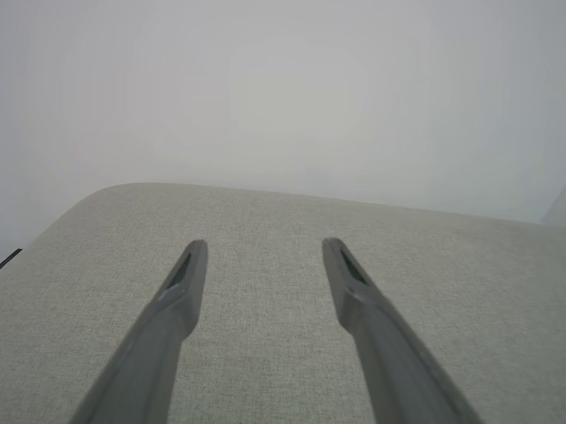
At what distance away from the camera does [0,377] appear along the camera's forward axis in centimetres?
19.1

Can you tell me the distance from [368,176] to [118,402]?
670 millimetres

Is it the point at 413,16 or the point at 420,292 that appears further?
the point at 413,16

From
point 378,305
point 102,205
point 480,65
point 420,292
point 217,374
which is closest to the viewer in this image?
point 378,305

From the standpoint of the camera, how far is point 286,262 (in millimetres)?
324

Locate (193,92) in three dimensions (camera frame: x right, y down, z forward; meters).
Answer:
(-0.178, -0.237, 0.552)

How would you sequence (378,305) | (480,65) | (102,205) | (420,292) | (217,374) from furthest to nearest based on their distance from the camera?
(480,65)
(102,205)
(420,292)
(217,374)
(378,305)

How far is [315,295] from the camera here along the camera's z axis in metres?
0.286

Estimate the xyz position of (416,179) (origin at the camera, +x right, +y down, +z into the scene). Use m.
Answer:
(0.308, -0.076, 0.689)

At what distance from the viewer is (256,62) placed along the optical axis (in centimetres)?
53.6

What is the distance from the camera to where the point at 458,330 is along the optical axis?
0.272 metres

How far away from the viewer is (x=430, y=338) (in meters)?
0.260

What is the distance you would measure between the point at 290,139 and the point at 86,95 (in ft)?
1.367

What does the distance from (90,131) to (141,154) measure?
0.109m

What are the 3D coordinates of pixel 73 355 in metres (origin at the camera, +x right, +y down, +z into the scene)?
(-0.160, 0.111, 0.211)

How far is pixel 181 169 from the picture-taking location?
24.69 inches

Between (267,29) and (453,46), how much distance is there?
357mm

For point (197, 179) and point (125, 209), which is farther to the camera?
point (197, 179)

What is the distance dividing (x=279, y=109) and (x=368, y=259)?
1.219 feet

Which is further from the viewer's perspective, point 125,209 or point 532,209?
point 532,209

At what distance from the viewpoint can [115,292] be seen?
0.268 metres

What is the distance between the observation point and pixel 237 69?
21.19 inches

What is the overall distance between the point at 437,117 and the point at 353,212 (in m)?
0.339
